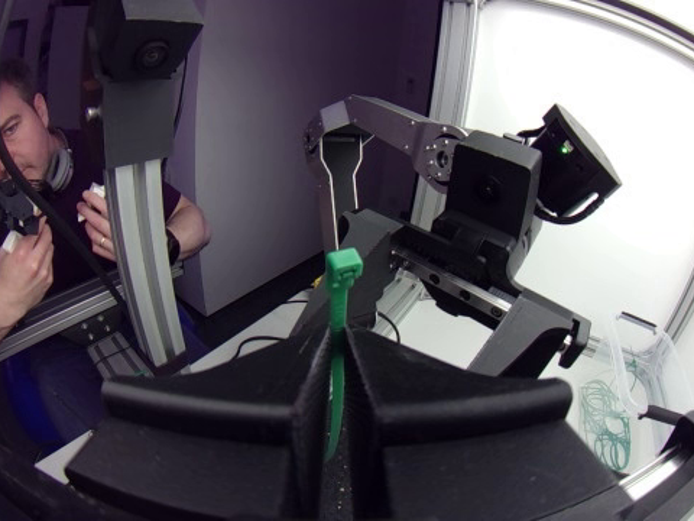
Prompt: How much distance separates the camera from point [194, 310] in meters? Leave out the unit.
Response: 1.7

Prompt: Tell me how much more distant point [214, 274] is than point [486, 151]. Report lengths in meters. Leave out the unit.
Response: 1.5

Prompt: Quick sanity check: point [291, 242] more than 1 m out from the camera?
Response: Yep.

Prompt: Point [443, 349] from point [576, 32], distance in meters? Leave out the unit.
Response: 0.8

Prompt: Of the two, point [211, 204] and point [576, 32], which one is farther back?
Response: point [211, 204]

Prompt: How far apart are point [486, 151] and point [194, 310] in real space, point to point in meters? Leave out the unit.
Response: 1.8

